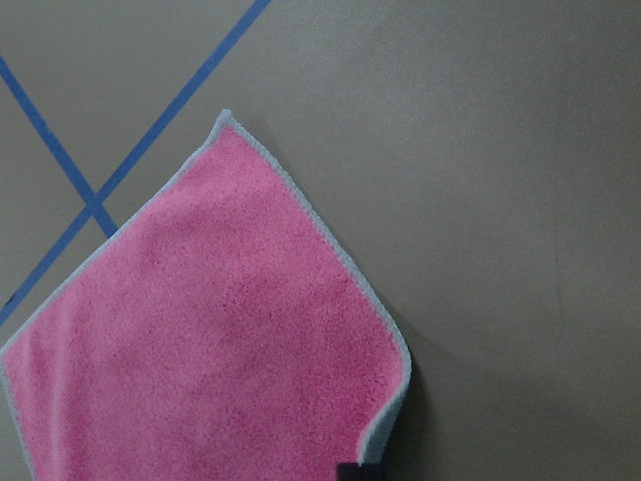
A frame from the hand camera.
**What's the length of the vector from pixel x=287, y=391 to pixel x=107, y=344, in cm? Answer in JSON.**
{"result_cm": 12.5}

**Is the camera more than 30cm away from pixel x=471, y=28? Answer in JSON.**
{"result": false}

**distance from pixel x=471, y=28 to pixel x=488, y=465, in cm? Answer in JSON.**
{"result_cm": 20.3}

